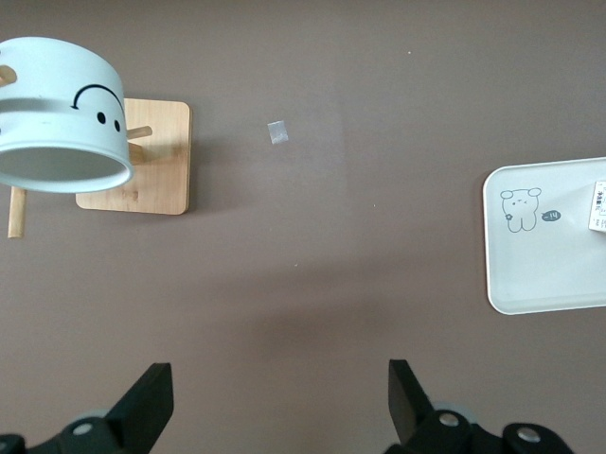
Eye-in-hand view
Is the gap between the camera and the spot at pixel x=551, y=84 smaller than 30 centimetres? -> no
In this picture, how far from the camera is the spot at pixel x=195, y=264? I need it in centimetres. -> 54.5
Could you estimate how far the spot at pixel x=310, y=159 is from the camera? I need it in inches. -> 20.9
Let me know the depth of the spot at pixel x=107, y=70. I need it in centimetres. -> 28.0
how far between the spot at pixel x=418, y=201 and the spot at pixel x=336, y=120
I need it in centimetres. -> 16.7
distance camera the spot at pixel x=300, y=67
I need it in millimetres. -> 518
